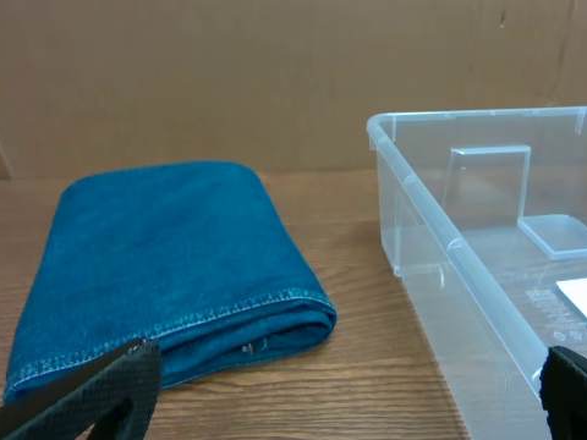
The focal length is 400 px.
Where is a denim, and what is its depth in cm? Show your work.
Location: (175, 268)
Edges: (31, 289), (305, 262)
Size in the image = √((305 - 31)² + (289 - 262)²) = 275 px
Physical size ≈ 21.0 cm
Distance from the camera = focal length × physical size / size in the image = 400 × 21.0 / 275 = 30.5 cm
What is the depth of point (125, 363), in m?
0.08
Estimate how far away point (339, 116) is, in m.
0.58
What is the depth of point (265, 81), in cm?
54.7
